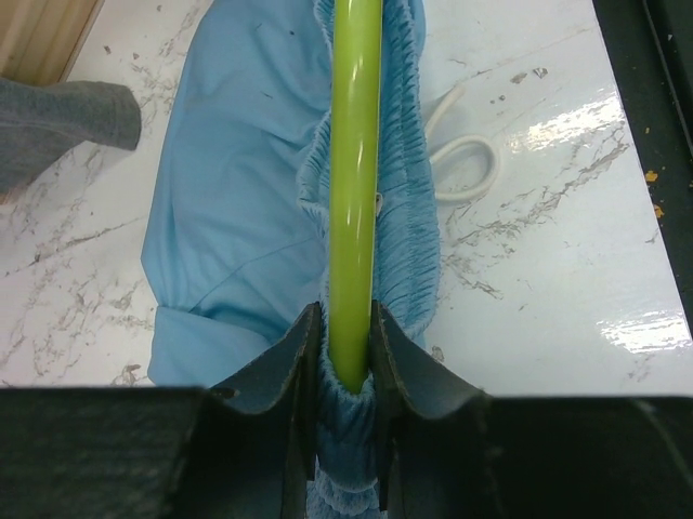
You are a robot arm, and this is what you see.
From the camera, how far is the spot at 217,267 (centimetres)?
Close to 31 cm.
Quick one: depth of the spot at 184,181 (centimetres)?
32 cm from the camera.
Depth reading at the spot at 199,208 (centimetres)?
The camera is 31 cm from the spot at 199,208.
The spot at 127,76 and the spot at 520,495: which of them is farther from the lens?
I'd go with the spot at 127,76.
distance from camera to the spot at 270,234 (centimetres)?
I'd say 30 cm.
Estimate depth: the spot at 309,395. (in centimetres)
About 7 cm from the camera.
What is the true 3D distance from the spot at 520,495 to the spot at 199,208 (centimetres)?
31 cm
